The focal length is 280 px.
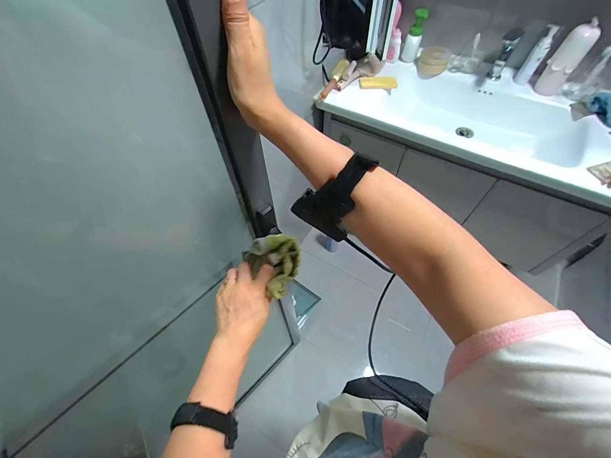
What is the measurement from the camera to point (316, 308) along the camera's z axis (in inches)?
56.06

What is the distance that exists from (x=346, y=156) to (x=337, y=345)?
1.181 metres

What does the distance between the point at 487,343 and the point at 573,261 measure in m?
1.650

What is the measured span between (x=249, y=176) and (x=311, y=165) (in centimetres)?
13.6

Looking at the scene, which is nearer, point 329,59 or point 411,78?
point 329,59

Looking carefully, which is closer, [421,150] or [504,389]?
[504,389]

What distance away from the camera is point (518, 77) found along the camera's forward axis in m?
0.995

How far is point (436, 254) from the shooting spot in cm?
23.9

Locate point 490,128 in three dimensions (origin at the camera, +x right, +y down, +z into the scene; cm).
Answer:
(73.4, -40.1, 112.0)

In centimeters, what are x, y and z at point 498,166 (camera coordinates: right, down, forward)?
(56.5, -18.3, 82.7)

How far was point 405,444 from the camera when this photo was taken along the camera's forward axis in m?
0.282

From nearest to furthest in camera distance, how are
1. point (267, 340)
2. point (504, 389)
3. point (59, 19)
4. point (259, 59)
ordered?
point (504, 389), point (259, 59), point (59, 19), point (267, 340)

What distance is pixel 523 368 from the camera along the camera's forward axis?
0.584 feet

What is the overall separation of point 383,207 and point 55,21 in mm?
583

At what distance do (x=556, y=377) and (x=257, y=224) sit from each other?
0.390 meters

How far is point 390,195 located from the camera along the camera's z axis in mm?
255

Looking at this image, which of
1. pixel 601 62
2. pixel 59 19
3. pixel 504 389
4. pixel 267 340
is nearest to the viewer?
pixel 504 389

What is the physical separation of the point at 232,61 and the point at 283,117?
0.203ft

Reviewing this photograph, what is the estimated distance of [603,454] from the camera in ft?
0.475

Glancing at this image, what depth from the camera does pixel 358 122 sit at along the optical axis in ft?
3.526

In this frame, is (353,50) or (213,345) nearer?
(213,345)

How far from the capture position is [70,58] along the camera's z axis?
1.512 feet

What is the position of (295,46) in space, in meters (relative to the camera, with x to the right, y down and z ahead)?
(-0.030, -0.519, 0.799)
